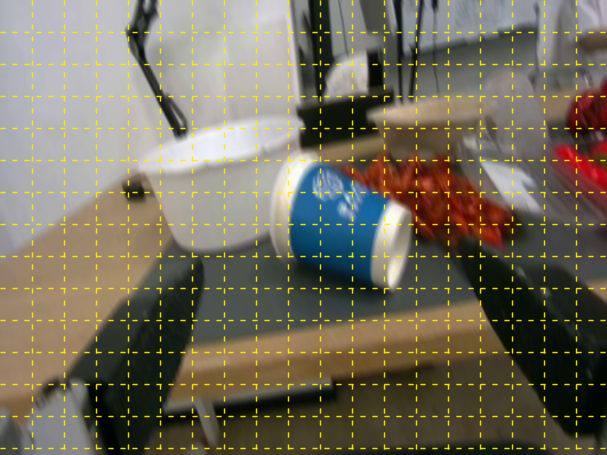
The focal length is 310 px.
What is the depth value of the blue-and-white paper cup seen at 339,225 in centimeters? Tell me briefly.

Somewhere near 26.6 centimeters.

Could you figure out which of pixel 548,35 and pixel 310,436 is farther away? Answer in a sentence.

Pixel 548,35, it's more distant.

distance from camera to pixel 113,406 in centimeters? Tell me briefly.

About 6.7 centimeters from the camera.

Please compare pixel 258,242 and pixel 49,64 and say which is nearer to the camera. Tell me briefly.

Pixel 258,242, I think.

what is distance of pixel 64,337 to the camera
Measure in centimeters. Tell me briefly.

About 31.6 centimeters.

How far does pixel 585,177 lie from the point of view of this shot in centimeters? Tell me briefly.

Looks like 32.6 centimeters.

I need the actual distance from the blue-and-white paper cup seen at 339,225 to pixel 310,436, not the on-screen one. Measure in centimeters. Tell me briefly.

Estimated: 96.7 centimeters.

